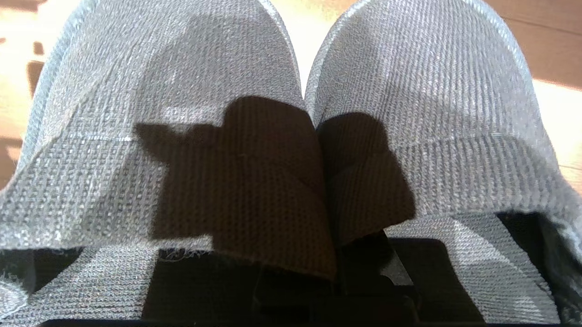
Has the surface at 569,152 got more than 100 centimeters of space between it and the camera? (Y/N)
N

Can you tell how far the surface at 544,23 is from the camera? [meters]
0.42 meters

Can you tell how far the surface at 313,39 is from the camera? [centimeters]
43 centimeters

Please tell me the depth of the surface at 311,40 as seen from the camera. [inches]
17 inches

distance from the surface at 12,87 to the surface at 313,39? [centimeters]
45 centimeters

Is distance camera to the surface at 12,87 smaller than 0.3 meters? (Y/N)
N

